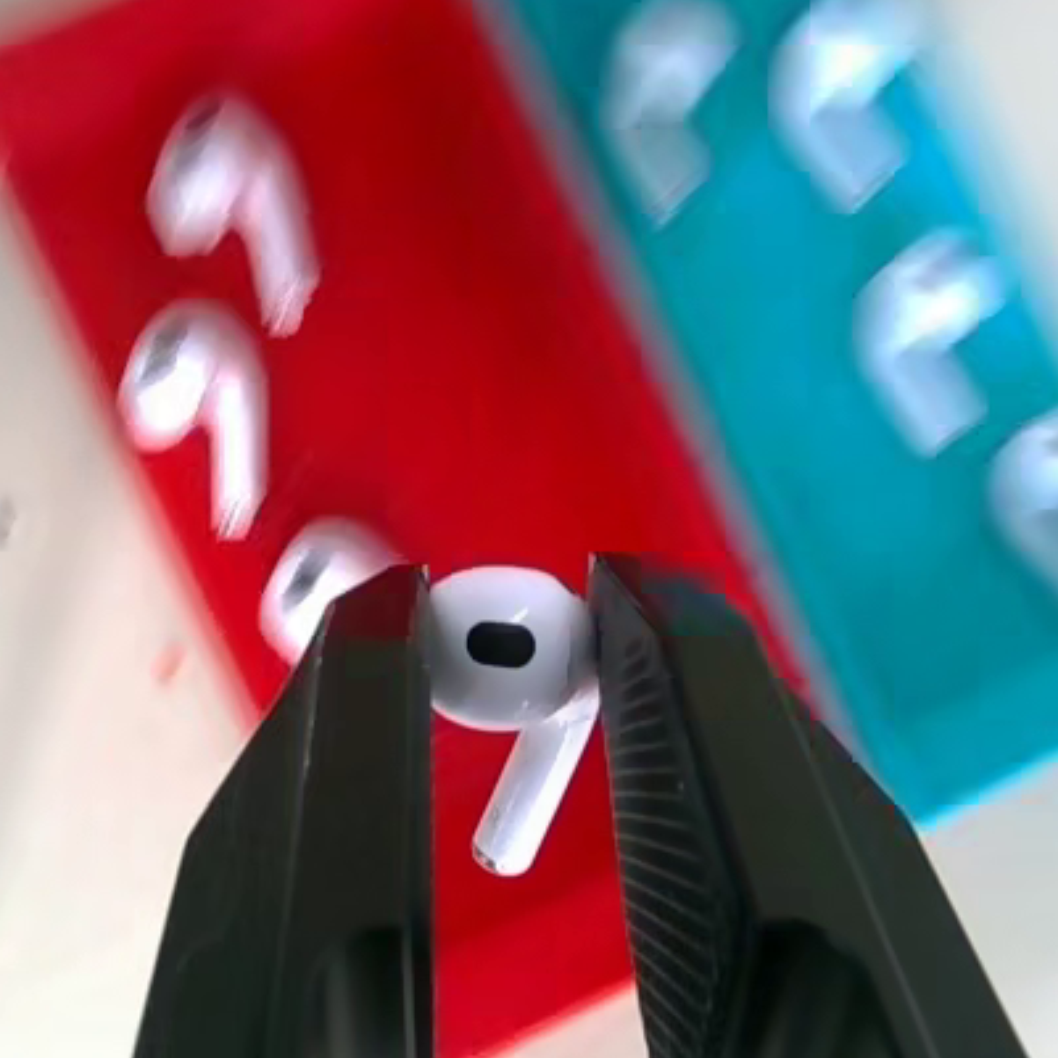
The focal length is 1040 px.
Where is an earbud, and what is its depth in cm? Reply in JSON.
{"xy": [222, 180], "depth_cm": 17.0}
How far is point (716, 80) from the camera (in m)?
0.20
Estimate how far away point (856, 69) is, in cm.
19.4
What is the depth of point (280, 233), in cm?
17.5
